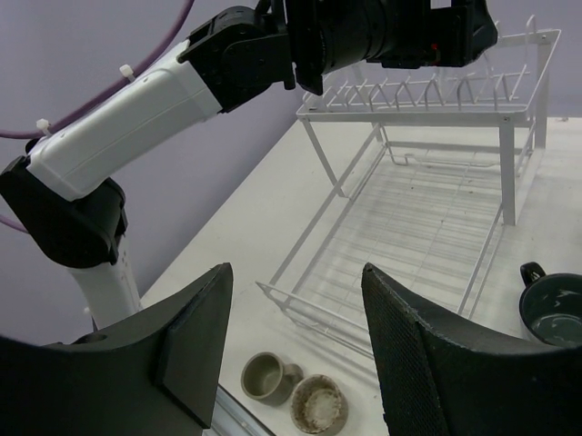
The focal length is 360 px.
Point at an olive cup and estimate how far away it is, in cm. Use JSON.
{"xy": [265, 376], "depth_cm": 53.6}
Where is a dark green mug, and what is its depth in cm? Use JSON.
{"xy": [550, 313], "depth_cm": 41.3}
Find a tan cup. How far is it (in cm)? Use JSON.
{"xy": [318, 405], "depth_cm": 48.8}
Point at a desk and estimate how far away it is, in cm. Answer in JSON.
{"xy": [255, 236], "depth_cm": 79.2}
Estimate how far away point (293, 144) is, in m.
0.976
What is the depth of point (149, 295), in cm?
82.0
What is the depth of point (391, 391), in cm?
11.4
